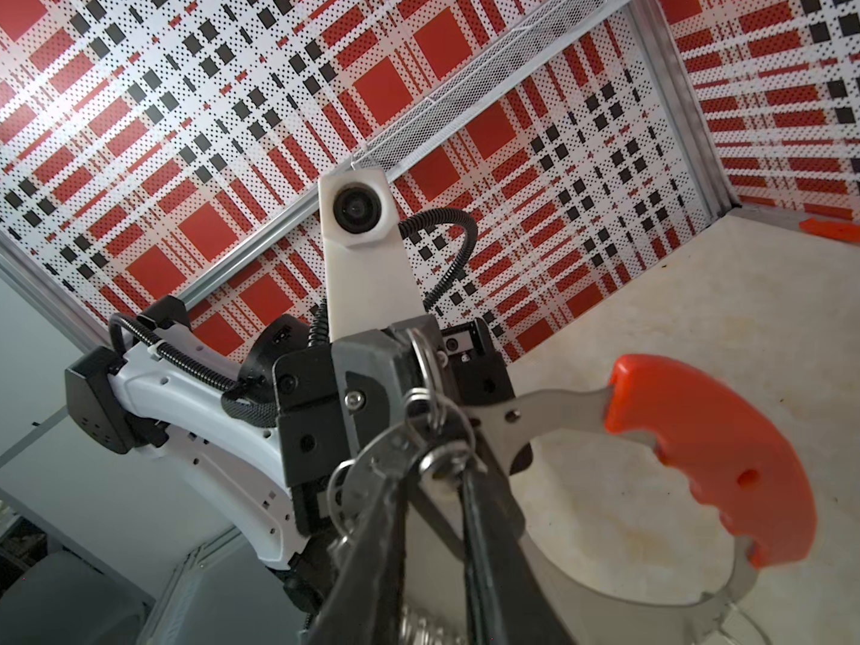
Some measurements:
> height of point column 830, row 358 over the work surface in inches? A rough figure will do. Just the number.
0
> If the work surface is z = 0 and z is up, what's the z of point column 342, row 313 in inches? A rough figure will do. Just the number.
15
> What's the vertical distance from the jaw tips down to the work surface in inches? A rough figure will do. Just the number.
14
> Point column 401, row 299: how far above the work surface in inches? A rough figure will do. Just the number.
14
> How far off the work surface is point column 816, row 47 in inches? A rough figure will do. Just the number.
9
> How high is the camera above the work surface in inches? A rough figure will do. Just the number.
17
